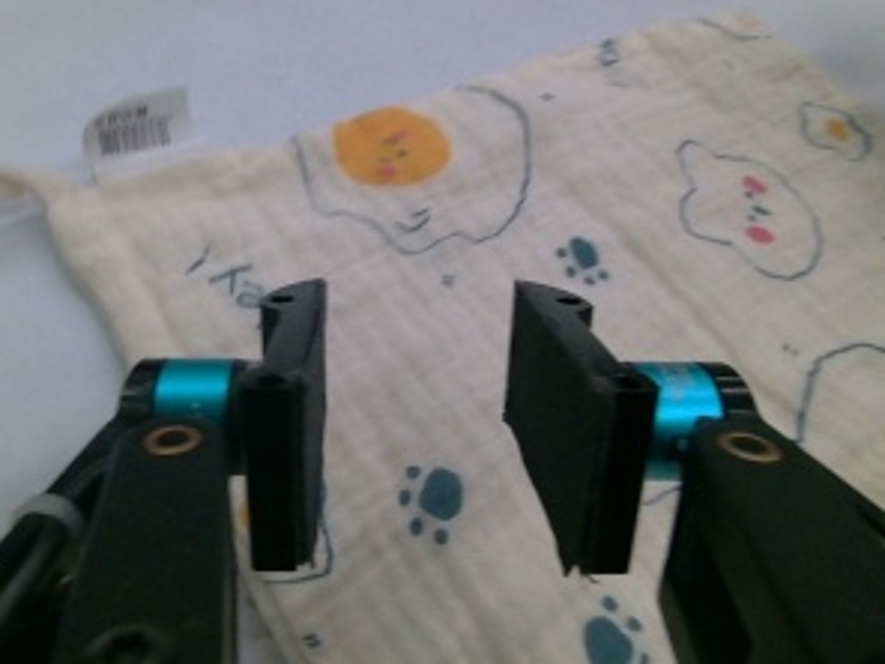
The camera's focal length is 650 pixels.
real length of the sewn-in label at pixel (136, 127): 3 cm
